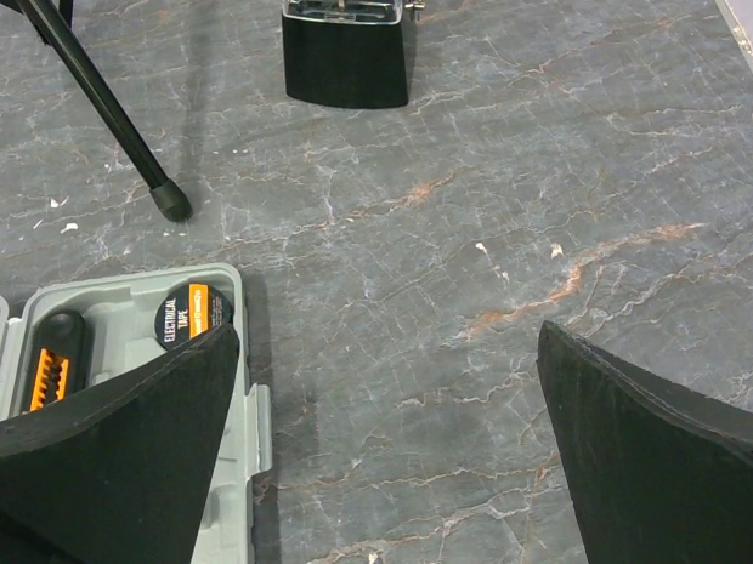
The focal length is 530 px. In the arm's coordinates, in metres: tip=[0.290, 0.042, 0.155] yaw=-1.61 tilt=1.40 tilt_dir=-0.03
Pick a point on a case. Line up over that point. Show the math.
Case: pixel (115, 302)
Spot straight below the gripper: (393, 444)
Gap right in the picture ~ -0.161 m
Gap up in the picture ~ 0.077 m
Picture right, in the arm's axes = (cos(yaw), sin(yaw)) = (cos(-1.61), sin(-1.61)) = (-0.039, -0.999)
Picture up, in the arm's axes = (-sin(yaw), cos(yaw)) = (0.999, -0.039)
Move = gap right * picture right + gap up * picture up = -0.161 * (-0.039, -0.999) + 0.077 * (0.999, -0.039) = (0.083, 0.158) m
Goal = tip + move = (0.290, 0.042) + (0.083, 0.158) = (0.373, 0.200) m
Length of the move = sqrt(0.083**2 + 0.158**2) = 0.178 m
Lined up before the move (within 0.02 m)? 0.178 >= 0.02, so no
